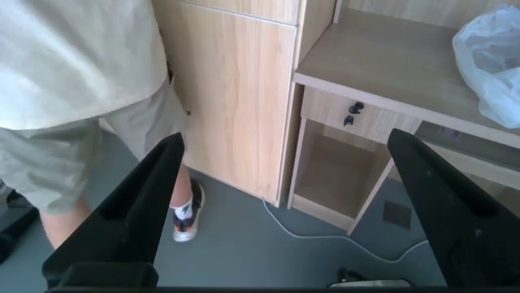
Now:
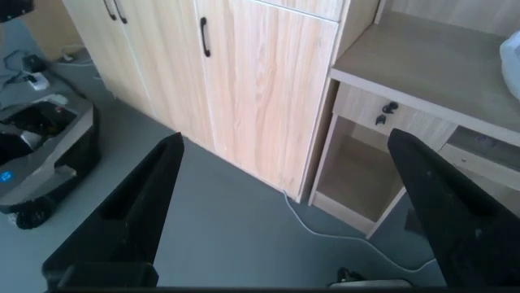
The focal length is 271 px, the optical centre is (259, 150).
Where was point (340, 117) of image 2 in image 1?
[308, 120]
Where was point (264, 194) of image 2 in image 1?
[242, 203]
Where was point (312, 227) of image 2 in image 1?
[293, 230]
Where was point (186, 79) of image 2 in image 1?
hidden
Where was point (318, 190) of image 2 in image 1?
[295, 192]
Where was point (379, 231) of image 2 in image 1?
[358, 226]
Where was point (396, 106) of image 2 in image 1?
[361, 106]
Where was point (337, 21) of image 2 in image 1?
[295, 25]
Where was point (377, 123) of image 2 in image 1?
[345, 124]
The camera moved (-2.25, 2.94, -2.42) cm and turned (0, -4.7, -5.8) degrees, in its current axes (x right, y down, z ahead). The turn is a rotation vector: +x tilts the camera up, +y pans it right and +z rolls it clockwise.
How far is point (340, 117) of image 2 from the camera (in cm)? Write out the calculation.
Same point in image 1: (308, 120)
Lens distortion: small
With the camera's turn undone = (308, 120) rotated by (0, 4.7, 5.8) degrees = (334, 126)
Disparity in y = 126 - 117 = 9 px, too small to triangulate
Depth by eye: about 82.1 cm
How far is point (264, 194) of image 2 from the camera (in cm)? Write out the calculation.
Same point in image 1: (242, 203)
Lens distortion: small
With the camera's turn undone = (242, 203) rotated by (0, 4.7, 5.8) degrees = (259, 202)
Disparity in y = 202 - 194 = 8 px, too small to triangulate
Depth by eye: about 122.6 cm
